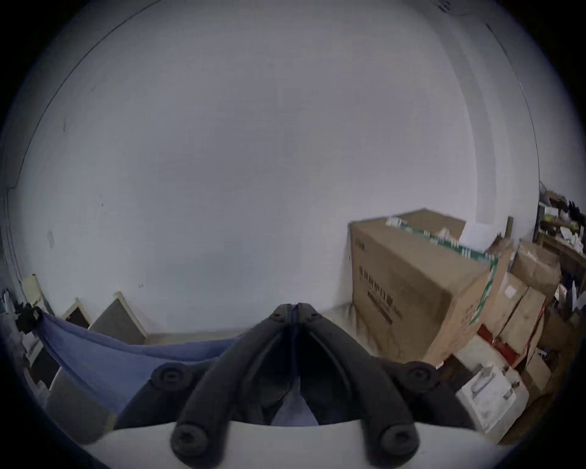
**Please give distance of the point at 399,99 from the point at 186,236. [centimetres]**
approximately 125.4 cm

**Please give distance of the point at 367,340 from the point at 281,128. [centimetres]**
approximately 107.2 cm

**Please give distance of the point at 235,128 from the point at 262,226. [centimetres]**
approximately 43.7 cm

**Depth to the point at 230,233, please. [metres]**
approximately 0.735 m

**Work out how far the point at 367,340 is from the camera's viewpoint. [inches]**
approximately 28.6 in

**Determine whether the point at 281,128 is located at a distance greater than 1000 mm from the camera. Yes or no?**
no

